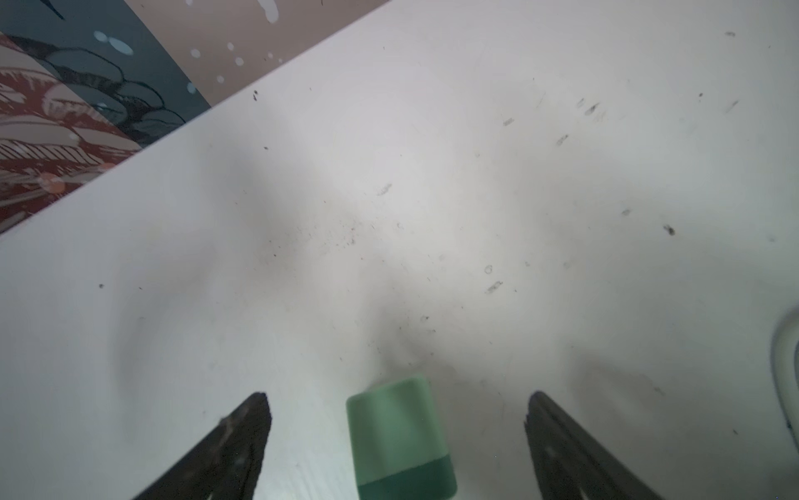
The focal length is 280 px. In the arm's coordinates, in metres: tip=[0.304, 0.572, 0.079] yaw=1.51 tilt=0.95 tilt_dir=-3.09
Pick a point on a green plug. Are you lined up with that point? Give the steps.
Green plug: at (400, 436)
Going straight down, the gripper lands at: (407, 403)
Gap right in the image ≈ -0.003 m
Gap up in the image ≈ -0.012 m
Image right, in the arm's axes = (cos(yaw), sin(yaw)) = (cos(1.51), sin(1.51)) = (0.061, 0.998)
Image up, in the arm's axes = (-sin(yaw), cos(yaw)) = (-0.998, 0.061)
Move = gap right × image right + gap up × image up = -0.003 × (0.061, 0.998) + (-0.012) × (-0.998, 0.061) = (0.012, -0.004) m
Target = tip + move = (0.304, 0.572) + (0.012, -0.004) = (0.316, 0.568) m
Length of the move = √(0.012² + (-0.004)²) = 0.013 m
Lined up (within 0.02 m)? 0.013 < 0.02, so yes
